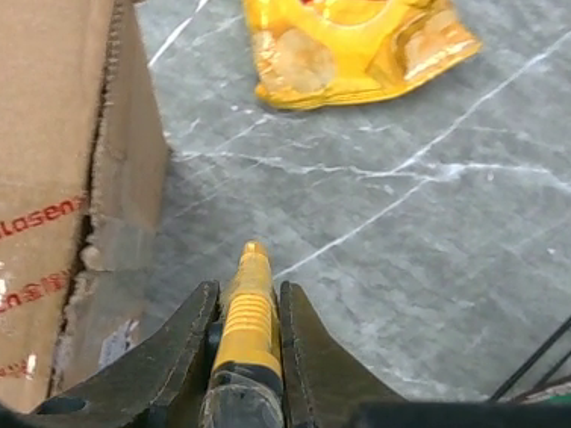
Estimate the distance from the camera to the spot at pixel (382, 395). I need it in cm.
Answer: 8.0 cm
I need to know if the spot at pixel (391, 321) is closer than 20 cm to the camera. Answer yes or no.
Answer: No
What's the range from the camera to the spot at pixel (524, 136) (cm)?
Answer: 48.0 cm
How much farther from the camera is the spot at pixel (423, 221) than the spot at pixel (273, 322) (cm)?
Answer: 34.4 cm
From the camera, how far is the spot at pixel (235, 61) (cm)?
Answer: 44.9 cm
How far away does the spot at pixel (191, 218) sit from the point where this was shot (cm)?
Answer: 43.2 cm
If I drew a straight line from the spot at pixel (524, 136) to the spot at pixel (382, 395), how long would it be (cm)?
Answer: 44.6 cm
